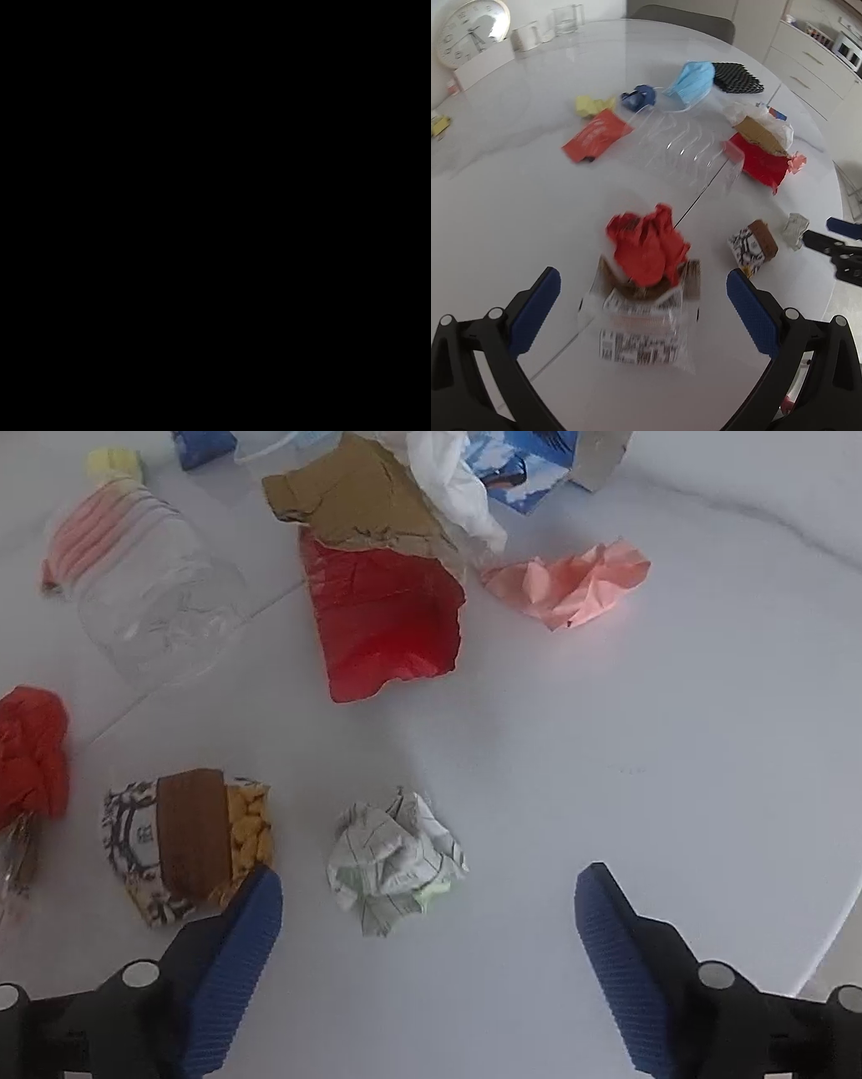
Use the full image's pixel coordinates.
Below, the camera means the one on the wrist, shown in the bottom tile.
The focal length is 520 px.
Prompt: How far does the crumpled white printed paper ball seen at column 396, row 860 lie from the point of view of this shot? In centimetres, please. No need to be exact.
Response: That's 14 centimetres.

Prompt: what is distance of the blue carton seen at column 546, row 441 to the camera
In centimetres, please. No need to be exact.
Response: It's 18 centimetres away.

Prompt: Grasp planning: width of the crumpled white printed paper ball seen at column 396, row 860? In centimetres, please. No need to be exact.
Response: 4 centimetres or so.

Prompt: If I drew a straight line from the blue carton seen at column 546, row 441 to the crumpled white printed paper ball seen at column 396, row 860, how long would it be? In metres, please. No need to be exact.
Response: Roughly 0.17 metres in a straight line.

